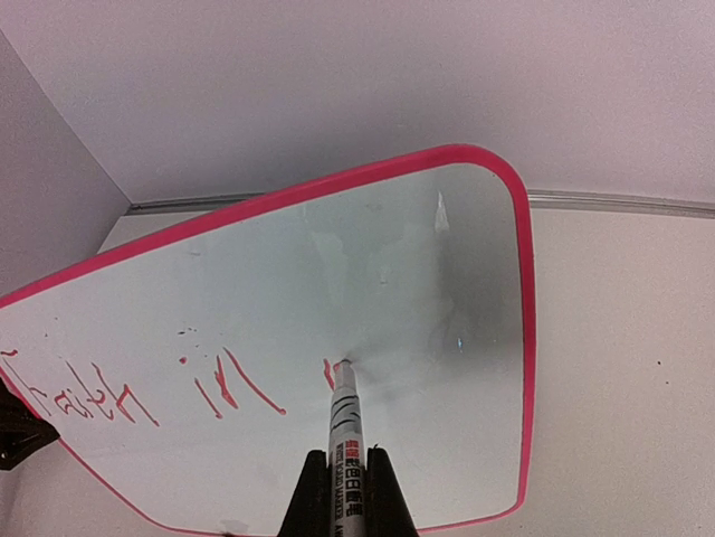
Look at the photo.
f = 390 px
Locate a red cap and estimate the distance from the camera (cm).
I can't spot any red cap.
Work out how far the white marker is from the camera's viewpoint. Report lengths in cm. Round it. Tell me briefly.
Approximately 10 centimetres.
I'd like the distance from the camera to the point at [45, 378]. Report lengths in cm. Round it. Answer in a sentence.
The camera is 20 centimetres from the point at [45, 378].
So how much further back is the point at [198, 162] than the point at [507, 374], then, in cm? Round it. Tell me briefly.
Close to 43 centimetres.
